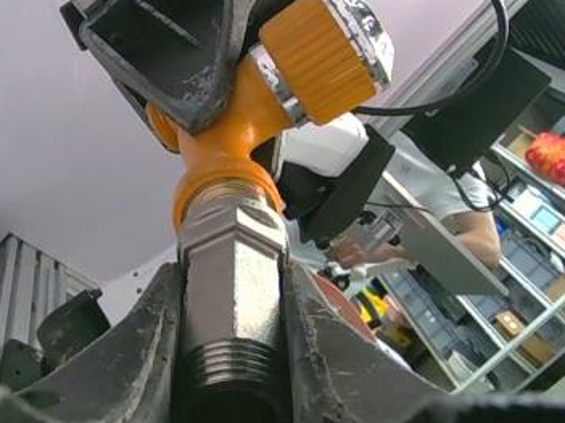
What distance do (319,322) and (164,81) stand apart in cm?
12.0

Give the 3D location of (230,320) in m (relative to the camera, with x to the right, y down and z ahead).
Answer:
(-0.009, 0.019, 0.111)

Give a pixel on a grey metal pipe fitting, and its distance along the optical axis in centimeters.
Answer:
(234, 254), 12.8 centimeters

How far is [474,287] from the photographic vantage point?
3.686 feet

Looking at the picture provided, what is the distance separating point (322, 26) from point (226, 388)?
0.373 ft

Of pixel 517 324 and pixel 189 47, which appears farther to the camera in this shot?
pixel 517 324

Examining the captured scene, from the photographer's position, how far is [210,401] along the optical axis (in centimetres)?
10.4

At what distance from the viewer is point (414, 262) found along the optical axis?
1186 mm

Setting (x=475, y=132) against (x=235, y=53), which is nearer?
(x=235, y=53)

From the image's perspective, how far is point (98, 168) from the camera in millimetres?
827

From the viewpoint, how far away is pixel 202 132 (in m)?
0.183

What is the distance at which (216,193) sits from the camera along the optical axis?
153 mm

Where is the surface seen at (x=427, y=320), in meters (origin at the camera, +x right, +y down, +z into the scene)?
(0.928, 0.705, 4.118)

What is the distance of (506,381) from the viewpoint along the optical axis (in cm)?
363.0

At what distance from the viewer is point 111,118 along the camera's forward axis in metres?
0.800

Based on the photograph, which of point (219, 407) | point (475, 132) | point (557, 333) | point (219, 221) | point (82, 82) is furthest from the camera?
point (557, 333)

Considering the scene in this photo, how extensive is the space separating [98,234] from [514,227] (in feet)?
12.303

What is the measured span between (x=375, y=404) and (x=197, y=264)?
67mm
